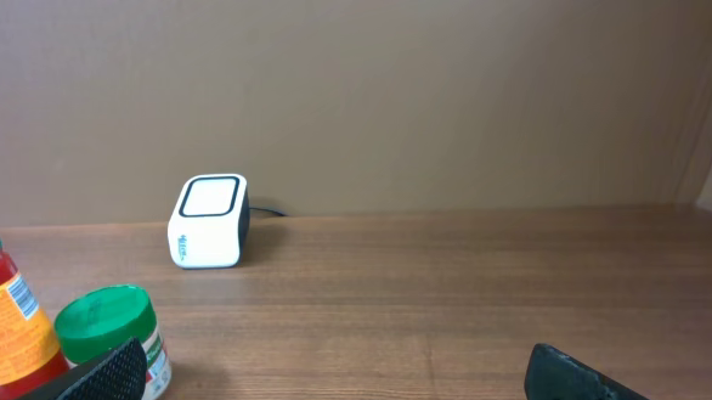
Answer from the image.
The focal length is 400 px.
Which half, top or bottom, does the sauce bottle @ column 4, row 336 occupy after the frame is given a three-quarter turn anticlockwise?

Top

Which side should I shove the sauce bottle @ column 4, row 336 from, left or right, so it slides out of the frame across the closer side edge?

Right

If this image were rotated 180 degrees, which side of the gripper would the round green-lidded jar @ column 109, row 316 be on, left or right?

Right

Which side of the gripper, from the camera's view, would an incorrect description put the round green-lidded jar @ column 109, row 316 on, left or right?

Right

